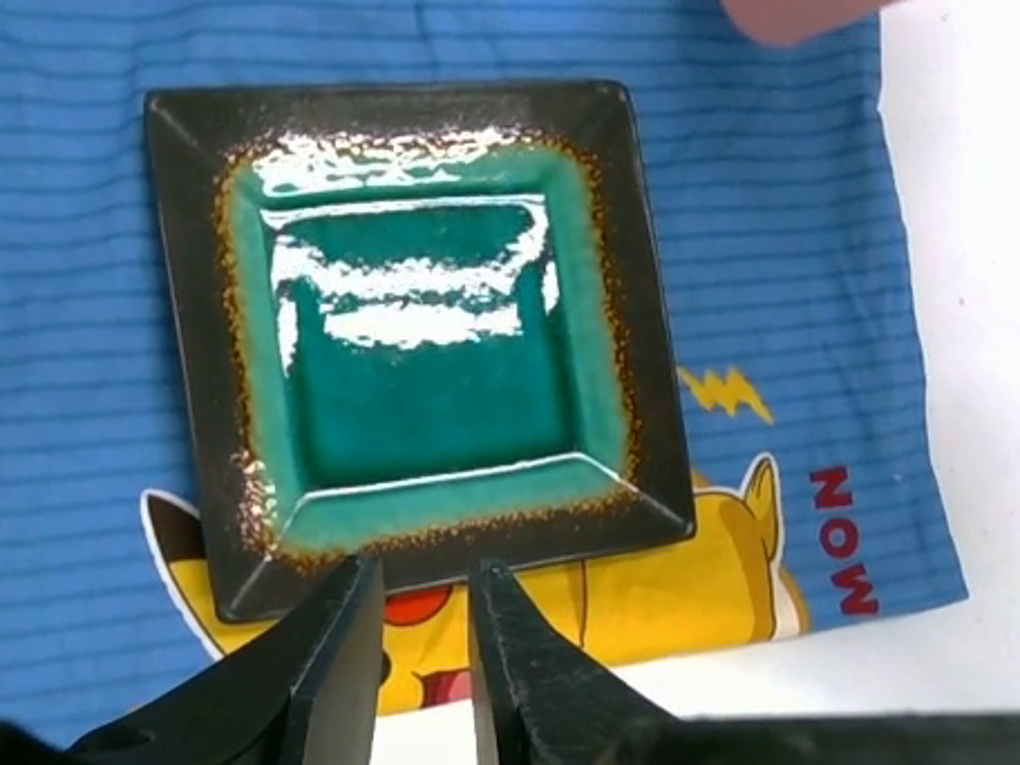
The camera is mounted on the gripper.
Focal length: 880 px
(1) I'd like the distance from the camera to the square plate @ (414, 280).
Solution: 36.8 centimetres
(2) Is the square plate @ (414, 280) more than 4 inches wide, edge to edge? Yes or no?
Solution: Yes
